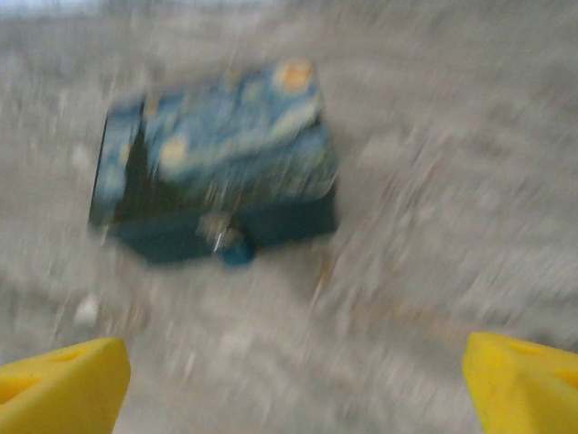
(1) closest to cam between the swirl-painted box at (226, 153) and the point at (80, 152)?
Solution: the swirl-painted box at (226, 153)
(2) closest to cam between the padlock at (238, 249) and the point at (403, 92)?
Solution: the padlock at (238, 249)
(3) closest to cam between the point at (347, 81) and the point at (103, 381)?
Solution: the point at (103, 381)
